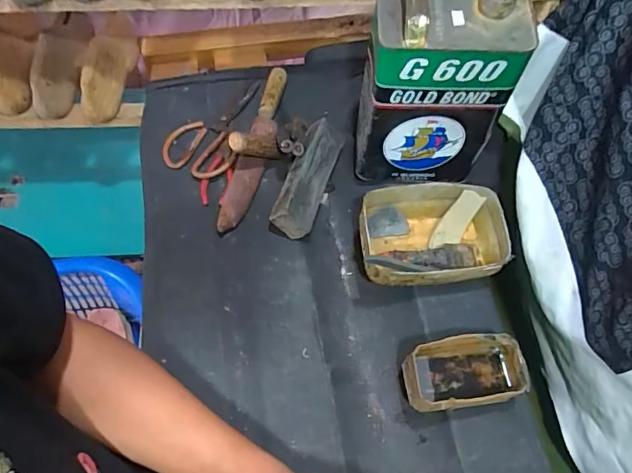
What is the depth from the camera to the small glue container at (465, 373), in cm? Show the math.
Edges: (402, 381), (525, 361)
Real span across the line of sight: about 14.6 cm
Span in pixels = sqrt((525 - 402)^2 + (381 - 361)^2) = 125 px
Focal length: about 480 px
Depth = focal length * real span / span in pixels = 480 * 14.6 / 125 = 56.1 cm
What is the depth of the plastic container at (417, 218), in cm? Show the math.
Edges: (358, 234), (509, 235)
Real span across the line of sight: about 20.0 cm
Span in pixels = sqrt((509 - 358)^2 + (235 - 234)^2) = 151 px
Depth = focal length * real span / span in pixels = 480 * 20.0 / 151 = 63.6 cm
